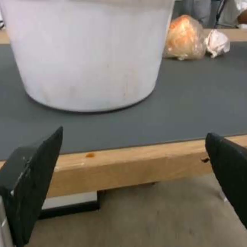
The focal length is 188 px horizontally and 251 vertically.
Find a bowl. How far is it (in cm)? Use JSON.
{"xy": [89, 54], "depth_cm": 17.4}
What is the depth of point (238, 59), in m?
0.402
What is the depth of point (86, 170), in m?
0.158
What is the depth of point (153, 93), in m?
0.257
